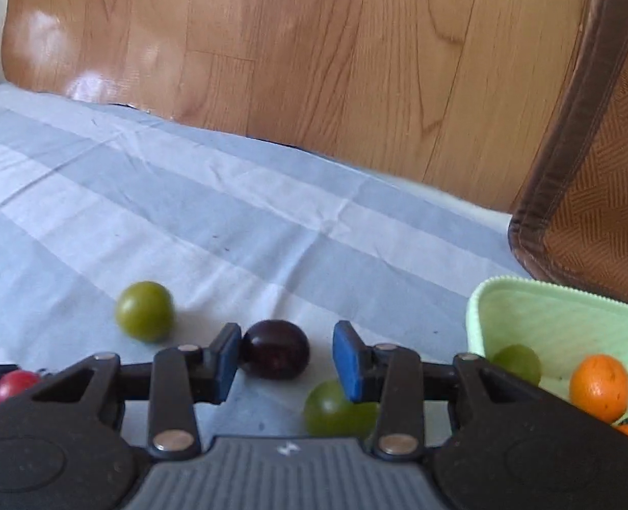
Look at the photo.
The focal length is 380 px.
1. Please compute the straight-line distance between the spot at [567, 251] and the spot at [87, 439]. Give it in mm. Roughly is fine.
369 millimeters
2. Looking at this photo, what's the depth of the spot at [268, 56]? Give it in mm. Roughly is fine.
About 317 millimeters.
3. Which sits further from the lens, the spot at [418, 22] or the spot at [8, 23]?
It's the spot at [8, 23].
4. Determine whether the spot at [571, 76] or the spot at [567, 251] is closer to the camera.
The spot at [571, 76] is the nearer one.
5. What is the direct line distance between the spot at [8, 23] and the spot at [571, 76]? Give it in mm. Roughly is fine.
Roughly 762 millimeters in a straight line.
